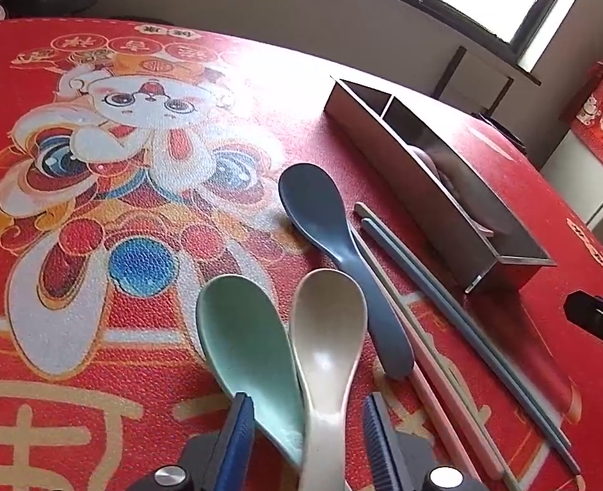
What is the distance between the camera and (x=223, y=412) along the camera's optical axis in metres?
0.141

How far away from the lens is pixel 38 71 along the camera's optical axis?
29.9cm

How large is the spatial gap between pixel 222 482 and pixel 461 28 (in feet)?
5.651

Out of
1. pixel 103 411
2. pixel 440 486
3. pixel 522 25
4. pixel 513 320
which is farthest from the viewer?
pixel 522 25

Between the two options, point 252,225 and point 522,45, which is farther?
point 522,45

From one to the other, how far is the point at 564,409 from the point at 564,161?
195.1 cm

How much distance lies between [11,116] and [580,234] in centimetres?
74.8

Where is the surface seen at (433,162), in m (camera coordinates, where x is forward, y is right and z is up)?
(0.393, 0.137, 0.090)

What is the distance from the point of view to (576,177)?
161.1 cm

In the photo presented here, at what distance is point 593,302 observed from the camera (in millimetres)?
171

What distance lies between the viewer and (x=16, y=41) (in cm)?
34.7

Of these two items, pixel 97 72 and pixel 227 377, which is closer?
pixel 227 377

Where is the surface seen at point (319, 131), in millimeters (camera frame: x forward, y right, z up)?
(376, 17, 112)

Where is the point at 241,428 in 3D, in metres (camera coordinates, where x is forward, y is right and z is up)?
(0.092, -0.016, -0.046)

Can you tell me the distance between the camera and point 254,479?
0.408 ft

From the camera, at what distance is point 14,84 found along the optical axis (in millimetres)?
268

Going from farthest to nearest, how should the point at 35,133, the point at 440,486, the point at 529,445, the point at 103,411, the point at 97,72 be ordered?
the point at 97,72, the point at 35,133, the point at 529,445, the point at 103,411, the point at 440,486

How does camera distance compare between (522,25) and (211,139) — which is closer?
(211,139)

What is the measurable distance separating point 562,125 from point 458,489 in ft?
7.465

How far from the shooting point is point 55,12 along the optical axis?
2.363 ft

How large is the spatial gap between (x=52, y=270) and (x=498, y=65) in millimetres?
1864

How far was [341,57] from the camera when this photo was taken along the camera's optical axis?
4.424 feet

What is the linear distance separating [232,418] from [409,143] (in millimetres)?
393
